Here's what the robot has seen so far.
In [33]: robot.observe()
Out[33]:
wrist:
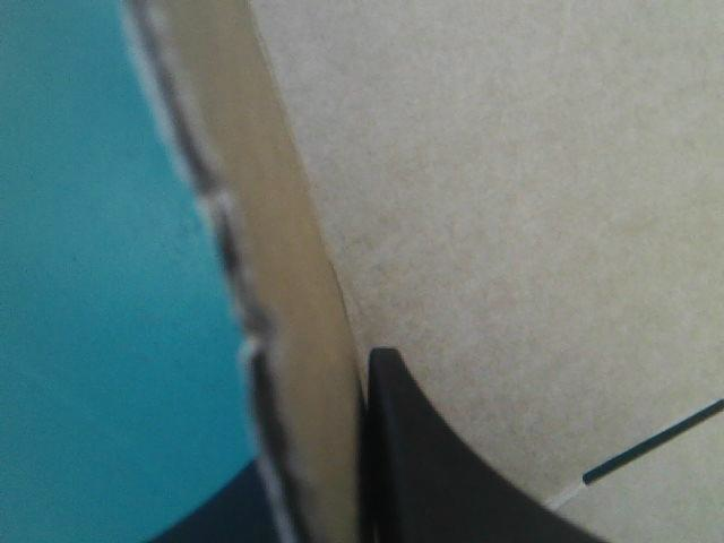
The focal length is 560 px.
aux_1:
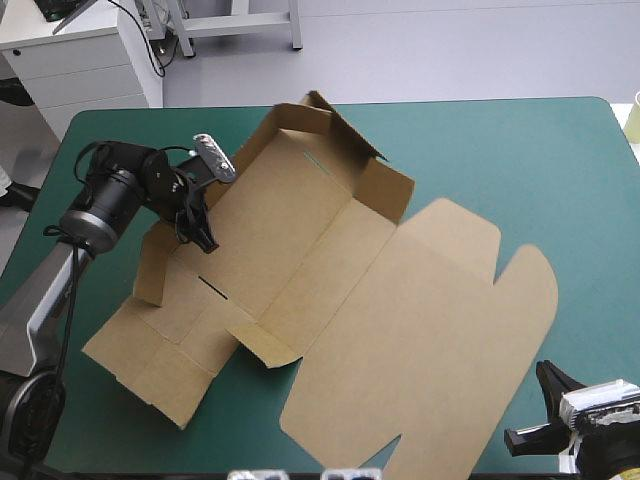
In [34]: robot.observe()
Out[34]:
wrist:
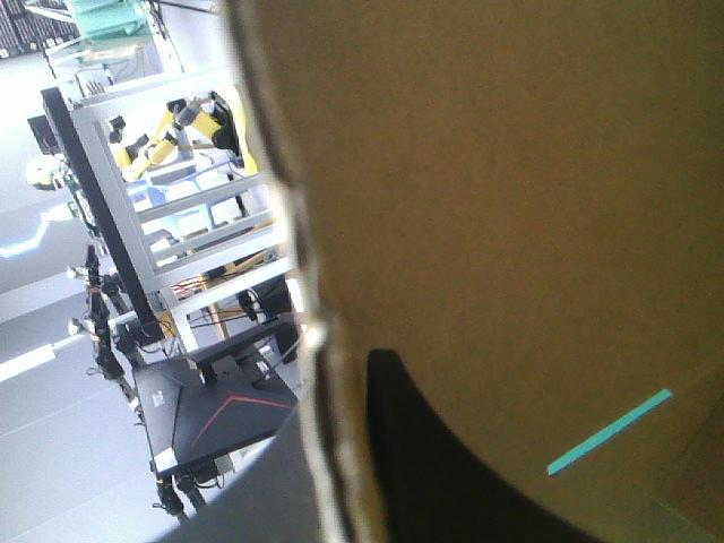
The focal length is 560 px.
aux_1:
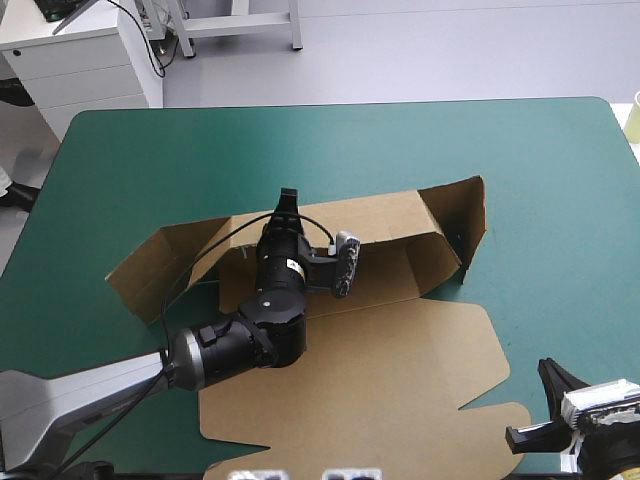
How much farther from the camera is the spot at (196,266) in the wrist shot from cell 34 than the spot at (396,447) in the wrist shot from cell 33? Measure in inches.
93.3

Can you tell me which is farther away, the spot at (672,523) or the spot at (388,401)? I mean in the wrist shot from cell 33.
spot at (672,523)

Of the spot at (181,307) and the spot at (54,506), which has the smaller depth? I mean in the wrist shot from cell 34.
spot at (181,307)

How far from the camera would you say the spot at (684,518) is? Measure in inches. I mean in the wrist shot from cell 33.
8.6

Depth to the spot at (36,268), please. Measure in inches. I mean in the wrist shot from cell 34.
177.3

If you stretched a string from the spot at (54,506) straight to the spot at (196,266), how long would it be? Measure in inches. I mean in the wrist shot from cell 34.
75.8

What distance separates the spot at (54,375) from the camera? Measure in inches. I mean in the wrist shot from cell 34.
161.6

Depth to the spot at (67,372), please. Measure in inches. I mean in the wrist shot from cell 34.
161.3

